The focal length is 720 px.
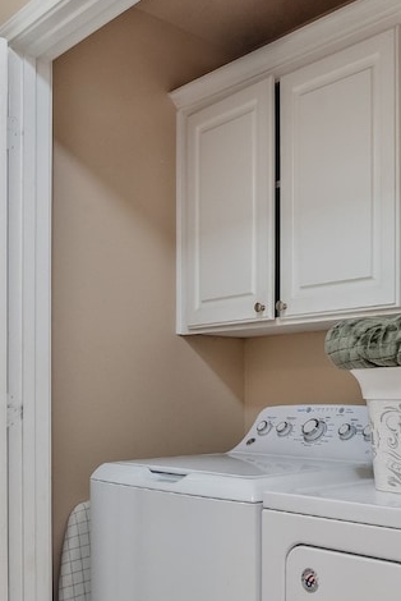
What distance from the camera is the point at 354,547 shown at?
50.9 inches

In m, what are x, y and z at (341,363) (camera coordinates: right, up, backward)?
(0.29, -0.13, -1.46)

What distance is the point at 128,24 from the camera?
2600 mm

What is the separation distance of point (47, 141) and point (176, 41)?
780 mm

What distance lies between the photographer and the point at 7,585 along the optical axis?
6.38 feet

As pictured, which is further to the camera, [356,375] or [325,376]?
[325,376]

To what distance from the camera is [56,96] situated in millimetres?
2416

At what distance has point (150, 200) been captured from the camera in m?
2.57

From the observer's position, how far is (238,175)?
2378 millimetres

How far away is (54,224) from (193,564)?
1.16m

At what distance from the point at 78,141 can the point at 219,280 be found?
62 cm

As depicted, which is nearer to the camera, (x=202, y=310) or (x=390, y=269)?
(x=390, y=269)

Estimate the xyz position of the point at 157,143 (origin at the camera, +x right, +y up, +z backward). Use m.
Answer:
(-0.14, 0.53, -2.62)

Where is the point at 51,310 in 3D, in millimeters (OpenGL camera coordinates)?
(-442, -36, -2247)

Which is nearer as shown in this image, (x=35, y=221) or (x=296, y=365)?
(x=35, y=221)

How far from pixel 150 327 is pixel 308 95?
0.92 m

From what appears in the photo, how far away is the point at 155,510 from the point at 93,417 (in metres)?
0.61

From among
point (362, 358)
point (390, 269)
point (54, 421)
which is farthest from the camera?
point (54, 421)

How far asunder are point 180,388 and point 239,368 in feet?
0.95

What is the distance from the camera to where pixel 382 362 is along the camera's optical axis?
4.49 ft

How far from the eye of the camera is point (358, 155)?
199 centimetres

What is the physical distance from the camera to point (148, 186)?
2578 mm

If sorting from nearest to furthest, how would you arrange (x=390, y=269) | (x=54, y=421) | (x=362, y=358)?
(x=362, y=358) < (x=390, y=269) < (x=54, y=421)
